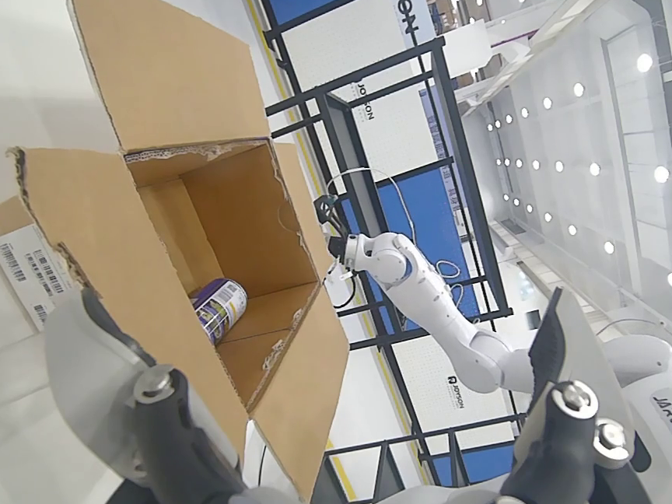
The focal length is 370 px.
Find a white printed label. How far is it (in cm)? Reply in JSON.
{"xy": [37, 274], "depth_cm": 29.2}
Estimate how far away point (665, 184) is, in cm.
432.8
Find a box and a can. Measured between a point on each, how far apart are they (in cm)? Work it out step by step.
Box: at (193, 200), depth ≈ 56.3 cm
Can: at (220, 302), depth ≈ 47.6 cm
Offset across the image ≈ 17.0 cm
Depth offset = 56.3 - 47.6 = 8.7 cm
Distance = √(offset across the image² + depth offset²) = √(17.0² + 8.7²) = 19.1 cm
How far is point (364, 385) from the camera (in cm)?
311.5
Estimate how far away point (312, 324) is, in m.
0.51
